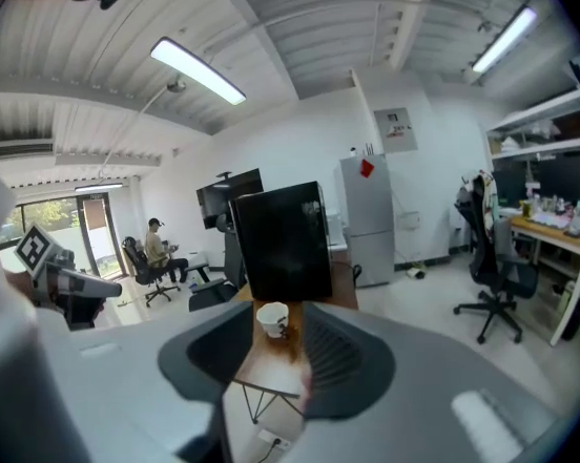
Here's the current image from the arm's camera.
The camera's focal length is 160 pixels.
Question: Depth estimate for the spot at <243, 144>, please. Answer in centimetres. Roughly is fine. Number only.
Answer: 234

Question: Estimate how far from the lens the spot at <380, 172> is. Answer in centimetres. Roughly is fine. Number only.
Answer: 149

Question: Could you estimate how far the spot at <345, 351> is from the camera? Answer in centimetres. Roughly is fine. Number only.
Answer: 6

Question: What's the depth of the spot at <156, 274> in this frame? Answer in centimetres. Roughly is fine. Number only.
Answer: 208

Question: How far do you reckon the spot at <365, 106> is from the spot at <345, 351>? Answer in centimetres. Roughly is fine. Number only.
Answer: 257

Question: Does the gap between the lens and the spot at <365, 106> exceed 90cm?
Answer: yes

